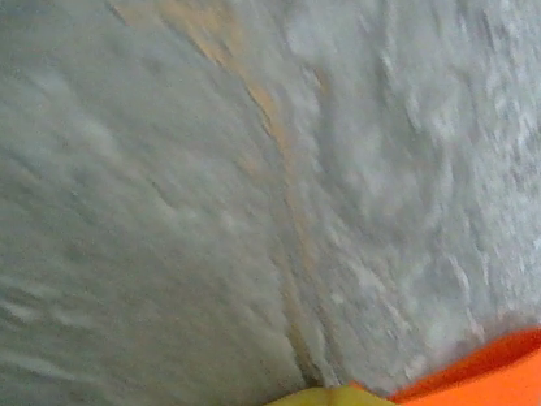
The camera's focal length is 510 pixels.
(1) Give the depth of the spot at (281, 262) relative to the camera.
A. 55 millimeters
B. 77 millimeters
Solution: B.
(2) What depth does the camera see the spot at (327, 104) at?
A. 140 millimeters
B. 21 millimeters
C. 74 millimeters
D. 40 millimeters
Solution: C.
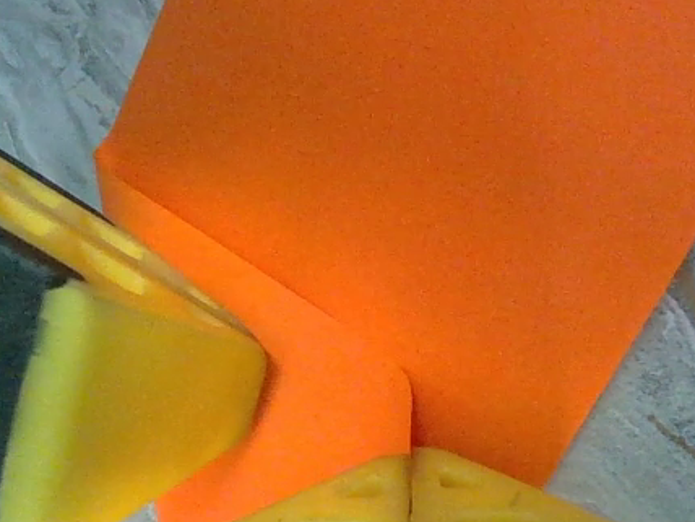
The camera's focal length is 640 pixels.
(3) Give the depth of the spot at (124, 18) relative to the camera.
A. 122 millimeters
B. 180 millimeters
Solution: A.
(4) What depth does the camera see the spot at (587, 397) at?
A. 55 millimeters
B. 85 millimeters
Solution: B.
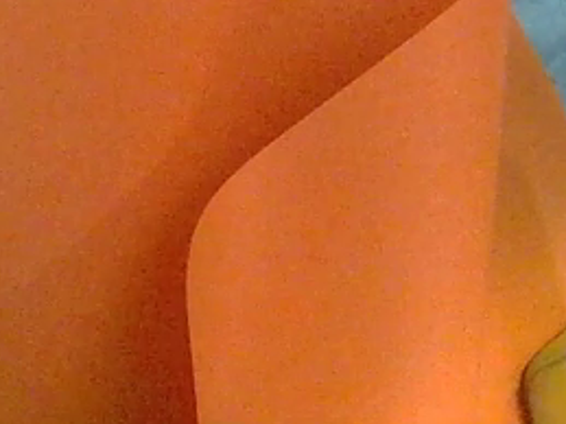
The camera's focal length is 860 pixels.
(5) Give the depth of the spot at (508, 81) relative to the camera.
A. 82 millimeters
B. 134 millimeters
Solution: B.
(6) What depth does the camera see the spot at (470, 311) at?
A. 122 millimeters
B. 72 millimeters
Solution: A.
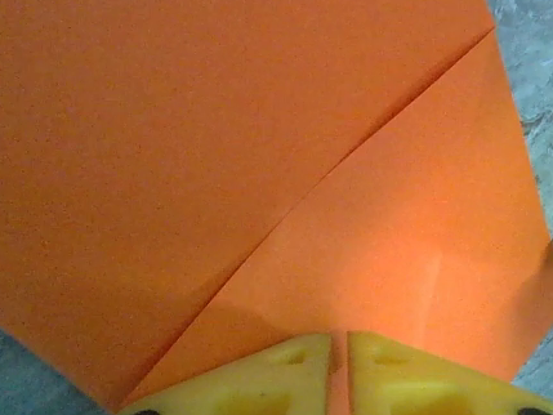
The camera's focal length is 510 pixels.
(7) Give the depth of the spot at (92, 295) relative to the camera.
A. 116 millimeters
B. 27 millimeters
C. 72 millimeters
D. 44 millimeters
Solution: C.
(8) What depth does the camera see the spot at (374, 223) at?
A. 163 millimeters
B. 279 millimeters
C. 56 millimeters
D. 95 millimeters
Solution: D.
